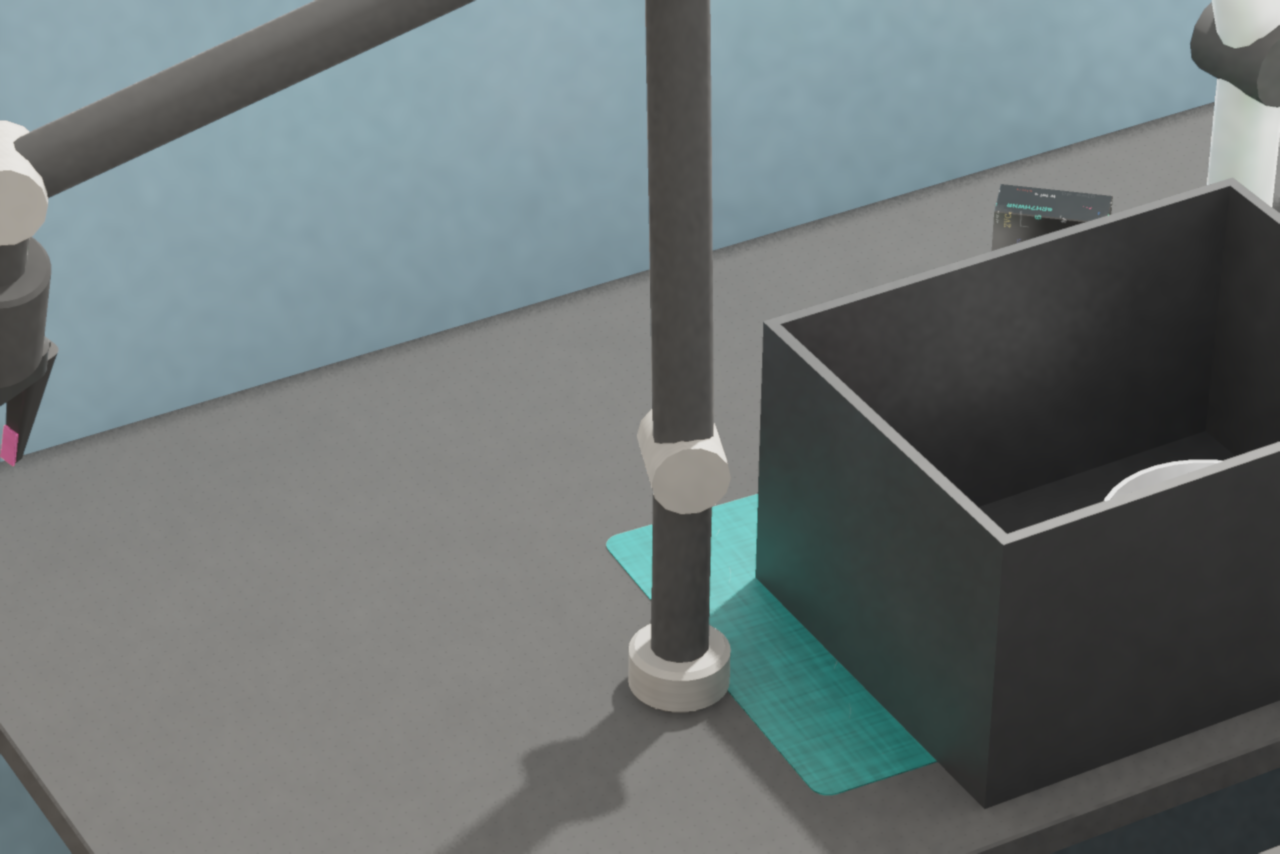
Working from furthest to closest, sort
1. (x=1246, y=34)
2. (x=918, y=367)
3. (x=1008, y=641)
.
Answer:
(x=1246, y=34)
(x=918, y=367)
(x=1008, y=641)

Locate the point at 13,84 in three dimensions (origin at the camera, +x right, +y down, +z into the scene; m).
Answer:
(-0.444, -0.243, 3.148)

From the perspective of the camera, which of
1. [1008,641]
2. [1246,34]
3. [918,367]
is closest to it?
[1008,641]

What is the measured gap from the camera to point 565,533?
3245 millimetres

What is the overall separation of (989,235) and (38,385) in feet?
3.26

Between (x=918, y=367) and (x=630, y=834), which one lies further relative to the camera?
(x=918, y=367)

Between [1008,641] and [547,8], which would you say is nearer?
[1008,641]

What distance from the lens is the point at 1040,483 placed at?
329.2 centimetres

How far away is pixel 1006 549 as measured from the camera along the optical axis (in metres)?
2.87

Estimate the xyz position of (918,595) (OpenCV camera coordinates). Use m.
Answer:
(0.187, 0.113, 2.986)

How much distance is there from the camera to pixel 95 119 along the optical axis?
2.68 meters

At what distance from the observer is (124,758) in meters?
3.02

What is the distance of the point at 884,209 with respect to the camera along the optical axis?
11.881 ft

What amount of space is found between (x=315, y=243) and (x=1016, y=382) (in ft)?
1.79

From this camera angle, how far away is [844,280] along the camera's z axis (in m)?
3.53

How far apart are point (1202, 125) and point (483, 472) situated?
2.574ft

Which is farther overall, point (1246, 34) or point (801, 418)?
point (1246, 34)

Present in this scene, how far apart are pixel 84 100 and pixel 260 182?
0.568 feet

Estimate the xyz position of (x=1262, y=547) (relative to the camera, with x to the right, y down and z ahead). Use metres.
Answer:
(0.420, 0.081, 2.995)

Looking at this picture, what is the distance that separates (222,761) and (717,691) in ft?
1.13

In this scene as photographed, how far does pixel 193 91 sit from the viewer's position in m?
2.69

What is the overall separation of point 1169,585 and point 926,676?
17.7cm

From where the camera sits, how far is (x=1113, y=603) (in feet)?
9.67
